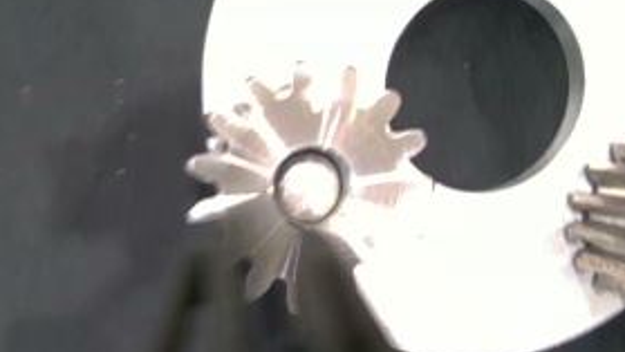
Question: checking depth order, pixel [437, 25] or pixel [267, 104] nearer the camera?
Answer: pixel [267, 104]

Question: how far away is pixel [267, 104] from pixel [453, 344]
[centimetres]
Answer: 9.4

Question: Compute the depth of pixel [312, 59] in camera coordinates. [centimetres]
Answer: 18.6

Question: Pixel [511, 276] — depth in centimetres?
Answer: 19.8

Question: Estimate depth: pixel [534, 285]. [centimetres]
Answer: 20.0

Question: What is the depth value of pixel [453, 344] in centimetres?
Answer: 19.7

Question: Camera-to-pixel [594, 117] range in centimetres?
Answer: 20.2

